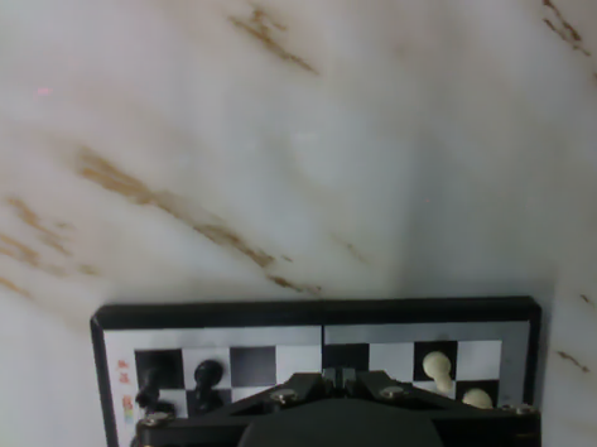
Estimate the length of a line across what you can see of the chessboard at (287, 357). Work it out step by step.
Real size ≈ 21.3 cm
Edges: (98, 381), (538, 327)
Size in pixels = √((538 - 98)² + (381 - 327)²) = 443 px
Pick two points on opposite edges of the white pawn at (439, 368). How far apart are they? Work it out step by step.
Real size ≈ 1.9 cm
Edges: (428, 354), (451, 385)
Size in pixels = √((451 - 428)² + (385 - 354)²) = 39 px
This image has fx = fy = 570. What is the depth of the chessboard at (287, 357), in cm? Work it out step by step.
Distance from the camera = focal length · real size / size in pixels = 570 · 21.3 / 443 = 27.4 cm
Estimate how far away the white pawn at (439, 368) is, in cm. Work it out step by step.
Distance from the camera = focal length · real size / size in pixels = 570 · 1.9 / 39 = 27.8 cm
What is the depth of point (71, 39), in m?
0.241
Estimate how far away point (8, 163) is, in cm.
25.4
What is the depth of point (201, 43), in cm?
24.5
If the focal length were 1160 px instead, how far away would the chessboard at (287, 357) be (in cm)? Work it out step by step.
Distance from the camera = focal length · real size / size in pixels = 1160 · 21.3 / 443 = 55.8 cm
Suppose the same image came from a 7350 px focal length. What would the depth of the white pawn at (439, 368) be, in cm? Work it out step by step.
Distance from the camera = focal length · real size / size in pixels = 7350 · 1.9 / 39 = 358.1 cm
